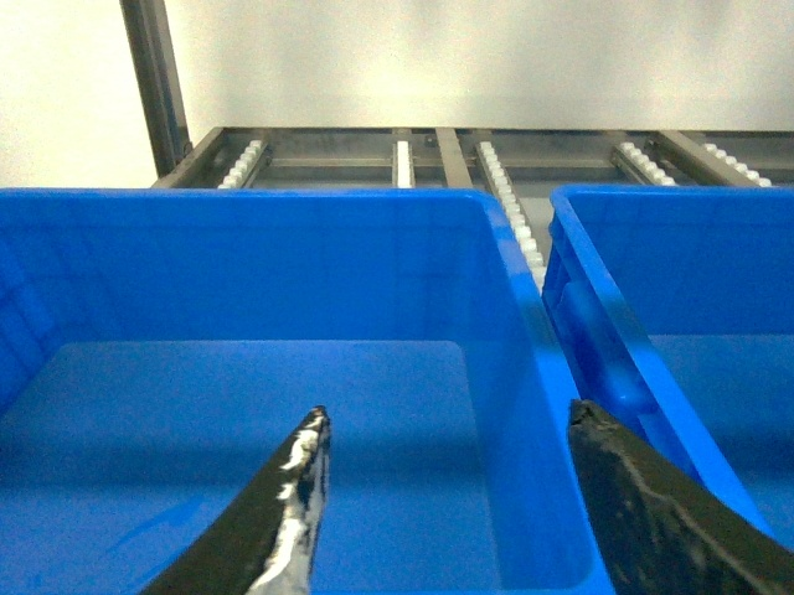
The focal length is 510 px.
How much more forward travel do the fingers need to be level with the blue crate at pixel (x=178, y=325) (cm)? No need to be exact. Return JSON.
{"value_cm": 33}

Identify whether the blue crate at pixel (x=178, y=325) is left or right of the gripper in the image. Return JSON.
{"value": "left"}

